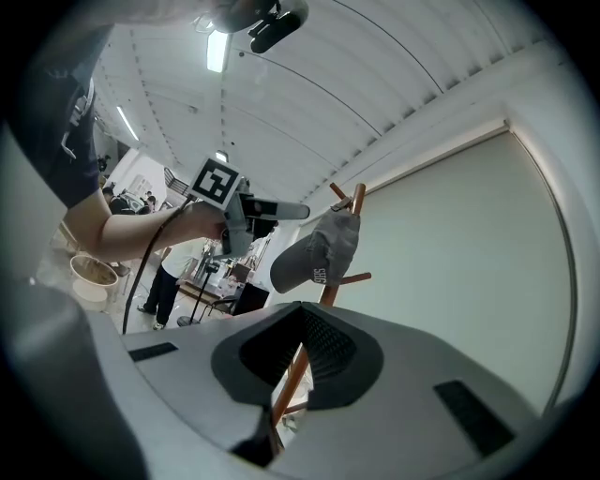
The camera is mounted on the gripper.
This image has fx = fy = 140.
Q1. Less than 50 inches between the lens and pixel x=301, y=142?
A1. No.

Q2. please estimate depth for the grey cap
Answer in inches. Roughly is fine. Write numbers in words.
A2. Twelve inches.

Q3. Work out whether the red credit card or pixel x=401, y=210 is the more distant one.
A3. Red credit card not found.

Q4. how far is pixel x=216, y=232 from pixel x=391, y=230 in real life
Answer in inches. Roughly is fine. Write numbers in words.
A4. Forty-nine inches.

